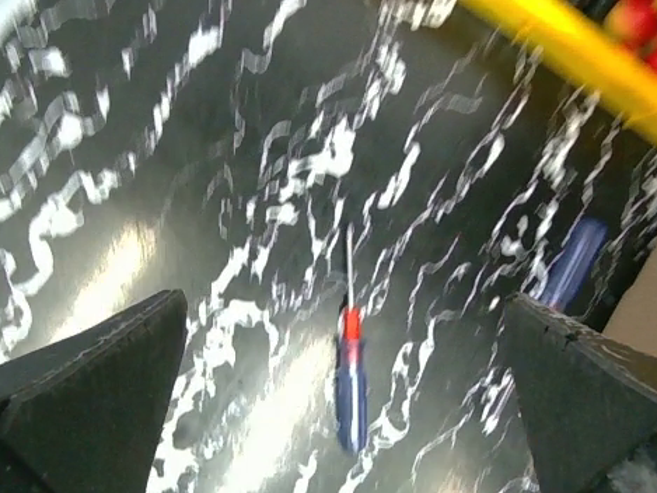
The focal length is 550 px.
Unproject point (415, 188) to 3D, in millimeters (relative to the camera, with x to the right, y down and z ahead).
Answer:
(68, -46, 426)

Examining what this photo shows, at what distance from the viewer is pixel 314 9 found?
1.359ft

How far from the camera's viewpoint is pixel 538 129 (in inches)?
17.63

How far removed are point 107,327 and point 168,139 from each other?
0.984ft

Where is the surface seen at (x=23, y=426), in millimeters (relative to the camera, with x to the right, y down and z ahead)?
(-42, 25, 77)

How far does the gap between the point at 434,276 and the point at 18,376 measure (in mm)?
364

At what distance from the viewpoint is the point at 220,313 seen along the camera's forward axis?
1.298 feet

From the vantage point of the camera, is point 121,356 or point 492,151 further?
point 492,151

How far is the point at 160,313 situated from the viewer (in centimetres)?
13.0

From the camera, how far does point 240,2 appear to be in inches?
15.89

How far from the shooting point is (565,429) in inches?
4.10

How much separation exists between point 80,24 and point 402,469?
0.40 meters

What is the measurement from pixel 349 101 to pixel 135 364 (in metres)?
0.34

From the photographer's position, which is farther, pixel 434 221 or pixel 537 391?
pixel 434 221

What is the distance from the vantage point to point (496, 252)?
0.44m

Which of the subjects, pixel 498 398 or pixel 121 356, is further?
pixel 498 398

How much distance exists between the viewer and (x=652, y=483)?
0.07 meters
